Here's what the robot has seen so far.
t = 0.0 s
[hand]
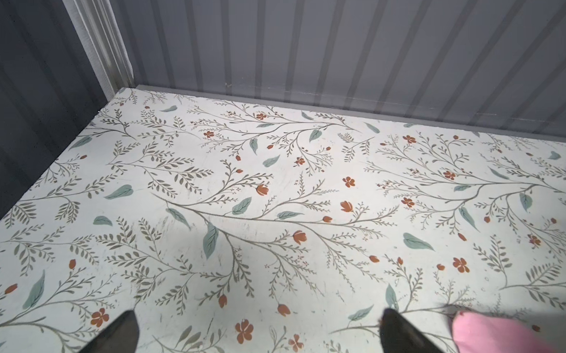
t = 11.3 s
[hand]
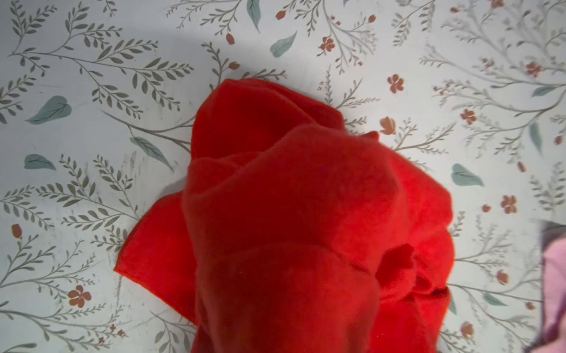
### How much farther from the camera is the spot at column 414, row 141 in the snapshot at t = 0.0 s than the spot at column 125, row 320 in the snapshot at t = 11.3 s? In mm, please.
246 mm

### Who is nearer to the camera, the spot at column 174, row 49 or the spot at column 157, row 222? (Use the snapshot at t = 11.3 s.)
the spot at column 157, row 222

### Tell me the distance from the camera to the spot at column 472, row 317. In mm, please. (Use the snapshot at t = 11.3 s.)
about 213 mm

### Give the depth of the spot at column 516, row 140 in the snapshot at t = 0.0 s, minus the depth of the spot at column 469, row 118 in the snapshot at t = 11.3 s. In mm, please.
192 mm

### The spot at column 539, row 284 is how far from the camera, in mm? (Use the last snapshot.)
about 229 mm

